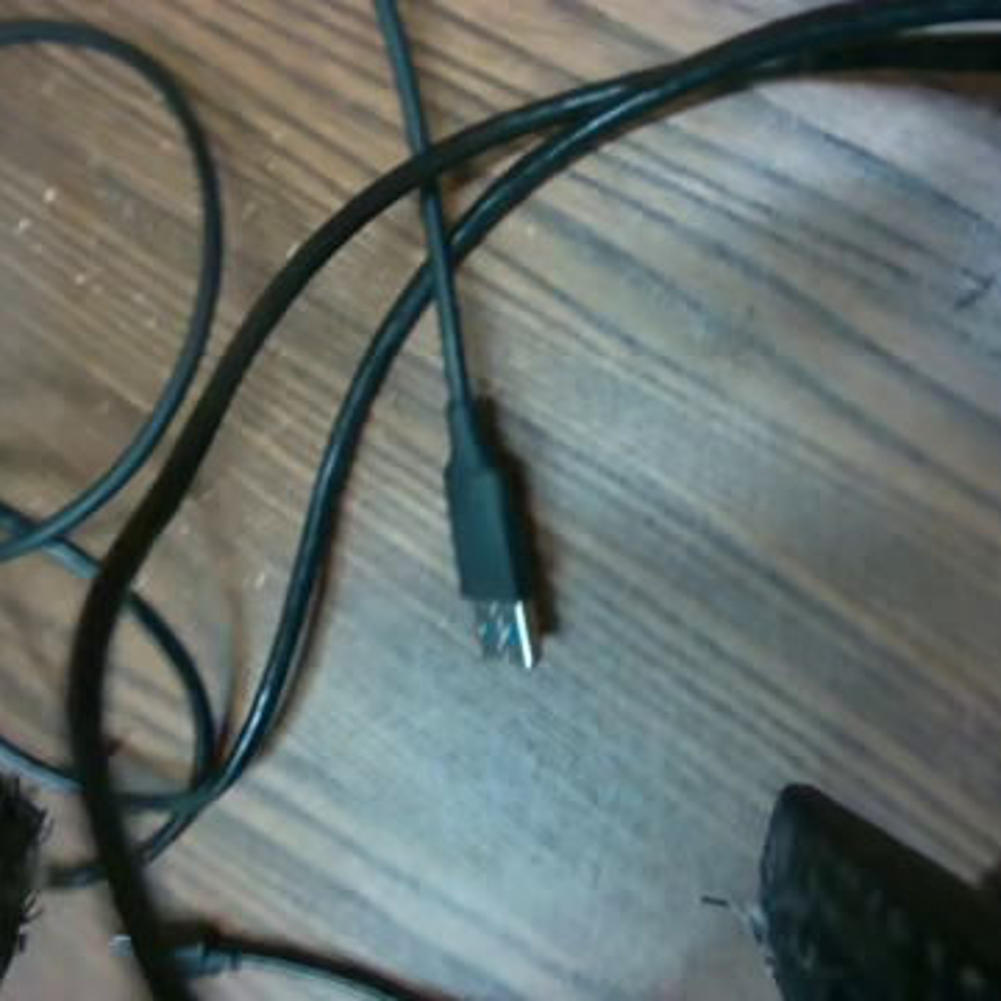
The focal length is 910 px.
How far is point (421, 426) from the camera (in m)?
0.17
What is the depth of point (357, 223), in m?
0.17
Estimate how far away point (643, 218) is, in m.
0.15
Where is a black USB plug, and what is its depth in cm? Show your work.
Position in the image: (490, 532)
Endpoints: (473, 407), (512, 660)
Size in the image = sqrt((512 - 473)^2 + (660 - 407)^2) = 256 px
Physical size: about 4.8 cm
Distance from the camera = focal length * physical size / size in the image = 910 * 4.8 / 256 = 17.1 cm
